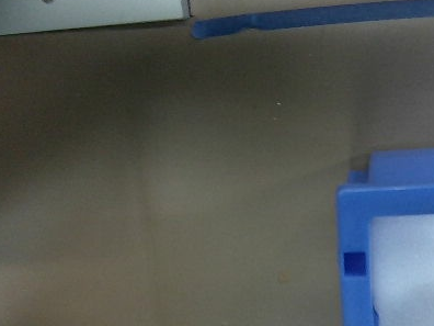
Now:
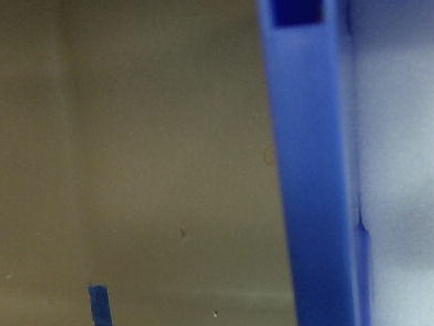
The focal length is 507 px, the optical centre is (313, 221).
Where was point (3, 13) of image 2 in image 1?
[102, 194]
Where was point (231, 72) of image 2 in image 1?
[254, 226]
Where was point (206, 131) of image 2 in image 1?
[239, 262]
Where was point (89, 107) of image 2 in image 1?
[159, 249]
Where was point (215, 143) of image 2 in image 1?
[245, 269]
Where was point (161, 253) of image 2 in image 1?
out of view
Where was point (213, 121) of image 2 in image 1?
[243, 256]
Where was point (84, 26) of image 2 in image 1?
[156, 200]
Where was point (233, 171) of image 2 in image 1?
[258, 287]
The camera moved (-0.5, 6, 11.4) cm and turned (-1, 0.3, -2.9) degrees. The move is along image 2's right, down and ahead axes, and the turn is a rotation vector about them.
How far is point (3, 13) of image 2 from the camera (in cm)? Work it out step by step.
Same point in image 1: (102, 194)
Lens distortion: small
Without the rotation = (102, 194) rotated by (1, -0.3, 2.9) degrees = (100, 174)
Parallax in y = 174 - 13 = 161 px
Pixels from centre = 174 - 221 = -47 px
Depth = (focal length × move down - pixels from centre × move ahead) / parallax = (507 × 6 - (-47) × 11.4) / 161 = (3042 - (-535.8)) / 161 = 3577.8 / 161 = 22.2 cm
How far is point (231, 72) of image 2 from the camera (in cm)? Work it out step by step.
Same point in image 1: (254, 226)
Lens distortion: small
Without the rotation = (254, 226) rotated by (1, -0.3, 2.9) degrees = (251, 214)
Parallax in y = 214 - 72 = 142 px
Pixels from centre = 214 - 221 = -7 px
Depth = (focal length × move down - pixels from centre × move ahead) / parallax = (507 × 6 - (-7) × 11.4) / 142 = (3042 - (-79.8)) / 142 = 3121.8 / 142 = 22.0 cm
